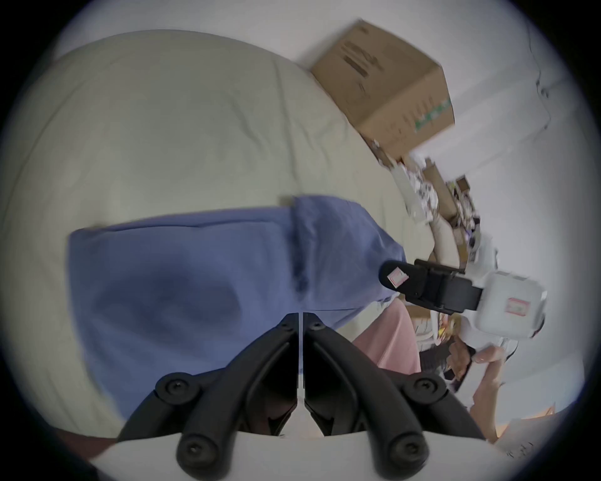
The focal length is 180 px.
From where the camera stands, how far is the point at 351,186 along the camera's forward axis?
1.274 ft

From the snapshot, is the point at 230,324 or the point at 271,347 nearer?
the point at 271,347

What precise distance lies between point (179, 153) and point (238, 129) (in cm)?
11.2

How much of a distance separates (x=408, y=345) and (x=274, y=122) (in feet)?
1.615

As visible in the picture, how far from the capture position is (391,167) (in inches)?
29.40

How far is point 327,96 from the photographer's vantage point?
62.5cm

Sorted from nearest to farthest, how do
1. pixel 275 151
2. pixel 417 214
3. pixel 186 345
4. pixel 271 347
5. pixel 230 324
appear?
1. pixel 271 347
2. pixel 186 345
3. pixel 230 324
4. pixel 275 151
5. pixel 417 214

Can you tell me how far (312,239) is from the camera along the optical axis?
0.218 m

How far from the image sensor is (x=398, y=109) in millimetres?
540

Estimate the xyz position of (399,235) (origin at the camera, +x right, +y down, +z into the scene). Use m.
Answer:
(0.297, -0.017, 0.481)

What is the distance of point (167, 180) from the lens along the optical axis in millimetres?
150

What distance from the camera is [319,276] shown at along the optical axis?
0.212 meters

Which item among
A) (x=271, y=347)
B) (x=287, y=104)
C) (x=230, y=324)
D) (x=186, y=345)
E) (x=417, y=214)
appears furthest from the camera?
(x=417, y=214)

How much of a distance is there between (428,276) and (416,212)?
63.0 centimetres

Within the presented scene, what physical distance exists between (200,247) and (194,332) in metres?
0.077

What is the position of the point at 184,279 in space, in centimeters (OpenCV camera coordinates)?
(-10.1, 3.3, 13.2)

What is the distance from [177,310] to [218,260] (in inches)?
2.40

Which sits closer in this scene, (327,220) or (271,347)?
(271,347)

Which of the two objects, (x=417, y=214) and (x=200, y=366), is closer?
(x=200, y=366)

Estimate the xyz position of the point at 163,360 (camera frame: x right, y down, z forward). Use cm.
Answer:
(-11.4, 9.9, 9.6)

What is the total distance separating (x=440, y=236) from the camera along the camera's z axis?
103.5cm

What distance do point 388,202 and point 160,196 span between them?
0.573 meters

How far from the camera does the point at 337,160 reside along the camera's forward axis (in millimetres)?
392
